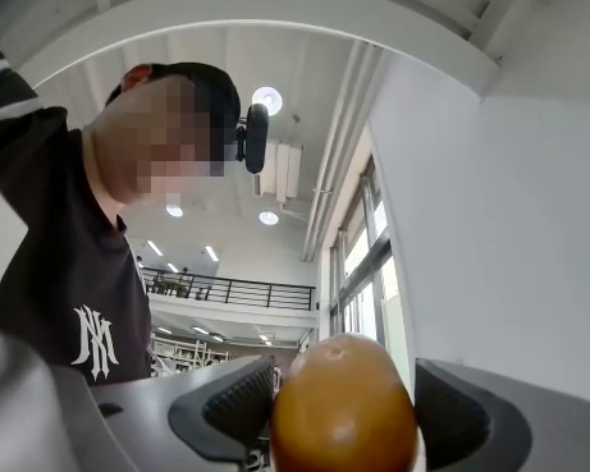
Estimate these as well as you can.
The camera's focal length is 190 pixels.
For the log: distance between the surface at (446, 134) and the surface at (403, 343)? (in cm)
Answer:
203.5 cm
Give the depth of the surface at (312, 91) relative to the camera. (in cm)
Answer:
331.2 cm
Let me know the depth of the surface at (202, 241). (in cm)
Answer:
703.8 cm
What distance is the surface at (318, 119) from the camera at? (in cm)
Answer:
370.3 cm
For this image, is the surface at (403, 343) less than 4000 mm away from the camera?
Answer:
yep
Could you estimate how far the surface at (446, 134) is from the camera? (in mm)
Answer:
939 mm
